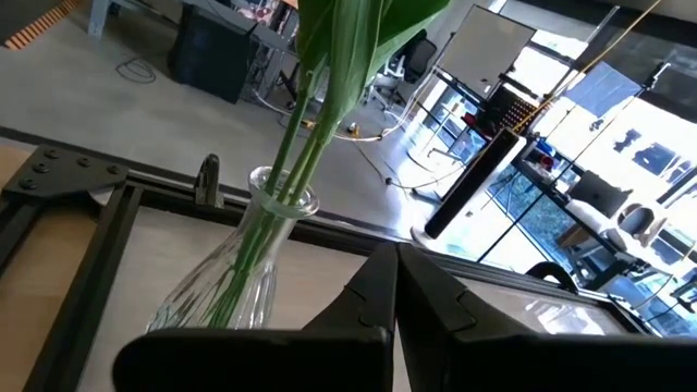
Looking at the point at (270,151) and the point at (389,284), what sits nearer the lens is the point at (389,284).
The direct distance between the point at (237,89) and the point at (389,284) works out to 275cm.
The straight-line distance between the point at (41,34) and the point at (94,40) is 29cm.
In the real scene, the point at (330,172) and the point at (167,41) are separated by 170cm, point to point.
